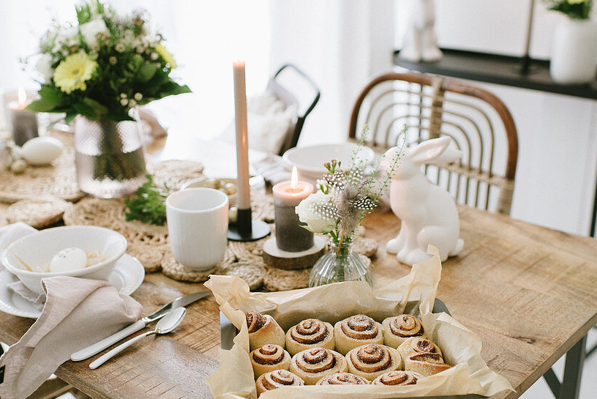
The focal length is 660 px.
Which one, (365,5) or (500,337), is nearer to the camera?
(500,337)

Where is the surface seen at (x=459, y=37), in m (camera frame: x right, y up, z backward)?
(0.60, 0.61, -2.56)

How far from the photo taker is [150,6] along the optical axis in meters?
3.16

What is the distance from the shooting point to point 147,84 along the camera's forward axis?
4.47ft

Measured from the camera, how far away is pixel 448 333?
814 mm

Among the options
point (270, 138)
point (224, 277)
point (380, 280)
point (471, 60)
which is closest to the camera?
point (224, 277)

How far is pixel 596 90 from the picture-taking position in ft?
6.47

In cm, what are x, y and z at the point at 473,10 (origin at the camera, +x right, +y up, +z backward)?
(64, 69, -249)

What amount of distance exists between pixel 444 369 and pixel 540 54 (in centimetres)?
187

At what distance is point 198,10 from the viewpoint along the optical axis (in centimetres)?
294

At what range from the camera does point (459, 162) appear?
5.66 ft

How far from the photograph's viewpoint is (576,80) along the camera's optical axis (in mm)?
2038

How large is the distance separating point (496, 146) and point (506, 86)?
242 mm

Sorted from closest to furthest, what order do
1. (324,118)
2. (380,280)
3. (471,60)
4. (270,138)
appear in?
(380,280)
(270,138)
(471,60)
(324,118)

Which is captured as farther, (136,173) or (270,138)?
(270,138)

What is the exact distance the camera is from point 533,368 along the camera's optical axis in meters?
0.87

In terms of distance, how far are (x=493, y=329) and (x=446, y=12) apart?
185 centimetres

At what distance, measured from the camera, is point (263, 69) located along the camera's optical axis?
3.03 meters

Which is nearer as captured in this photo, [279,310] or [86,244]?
[279,310]

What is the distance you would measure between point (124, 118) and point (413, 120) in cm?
165

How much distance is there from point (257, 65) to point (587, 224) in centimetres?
153

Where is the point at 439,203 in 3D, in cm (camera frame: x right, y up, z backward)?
(24, -1, -116)

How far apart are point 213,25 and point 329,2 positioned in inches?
21.7
